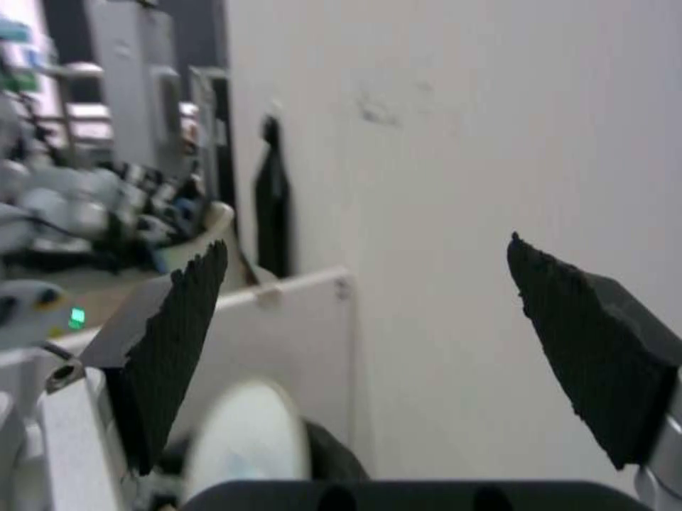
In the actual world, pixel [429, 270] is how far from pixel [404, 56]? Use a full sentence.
The estimated distance from pixel [404, 56] to pixel [429, 270] is 227 millimetres.
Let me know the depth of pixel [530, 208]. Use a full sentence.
Pixel [530, 208] has a depth from the camera of 339 millimetres.
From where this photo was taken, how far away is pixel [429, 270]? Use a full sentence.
Pixel [429, 270] lies at roughly 489 millimetres from the camera.
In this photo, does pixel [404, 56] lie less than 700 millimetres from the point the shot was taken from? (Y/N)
Y
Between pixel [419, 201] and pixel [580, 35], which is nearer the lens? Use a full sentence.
Of pixel [580, 35] and pixel [419, 201], the camera is closer to pixel [580, 35].
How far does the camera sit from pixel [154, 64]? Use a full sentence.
In camera coordinates, pixel [154, 64] has a depth of 2566 millimetres.
